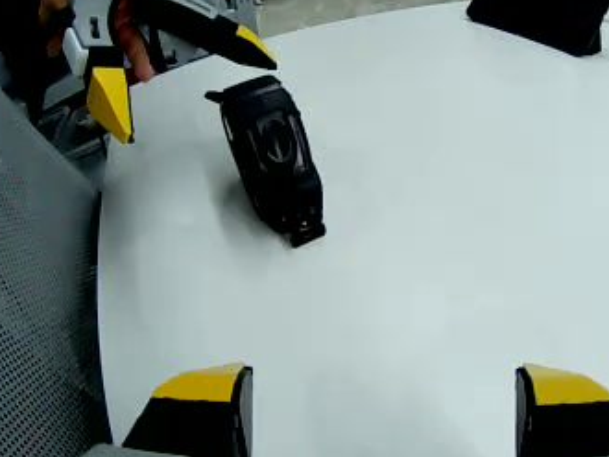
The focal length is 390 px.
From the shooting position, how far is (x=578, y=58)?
1.319 ft

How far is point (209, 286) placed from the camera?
0.240 metres

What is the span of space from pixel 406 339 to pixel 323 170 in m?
0.156

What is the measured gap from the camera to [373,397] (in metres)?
0.173

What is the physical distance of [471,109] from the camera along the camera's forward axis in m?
0.335

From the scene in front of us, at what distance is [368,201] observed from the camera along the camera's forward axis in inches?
10.58

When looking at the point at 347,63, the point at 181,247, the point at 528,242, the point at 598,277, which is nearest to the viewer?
the point at 598,277

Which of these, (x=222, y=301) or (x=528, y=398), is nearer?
(x=528, y=398)

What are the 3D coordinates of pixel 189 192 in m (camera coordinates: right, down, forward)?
(-0.095, -0.028, 0.312)

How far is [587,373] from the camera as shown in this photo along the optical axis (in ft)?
0.491

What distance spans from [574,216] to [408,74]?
25.9 cm

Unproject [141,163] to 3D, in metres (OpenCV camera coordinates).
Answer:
(-0.163, -0.060, 0.361)

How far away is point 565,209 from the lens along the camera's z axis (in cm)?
22.7

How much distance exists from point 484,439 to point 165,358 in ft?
0.558

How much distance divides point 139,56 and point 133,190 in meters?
0.117

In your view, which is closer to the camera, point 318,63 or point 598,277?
point 598,277

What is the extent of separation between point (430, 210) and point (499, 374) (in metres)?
0.122

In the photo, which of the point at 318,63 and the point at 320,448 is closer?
the point at 320,448

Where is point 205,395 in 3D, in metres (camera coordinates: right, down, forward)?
(-0.026, 0.042, 0.091)

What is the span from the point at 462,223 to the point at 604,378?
133mm

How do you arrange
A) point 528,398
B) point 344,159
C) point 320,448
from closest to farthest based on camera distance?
point 528,398 < point 320,448 < point 344,159

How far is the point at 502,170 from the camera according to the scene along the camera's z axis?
267 mm

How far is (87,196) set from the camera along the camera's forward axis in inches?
12.97
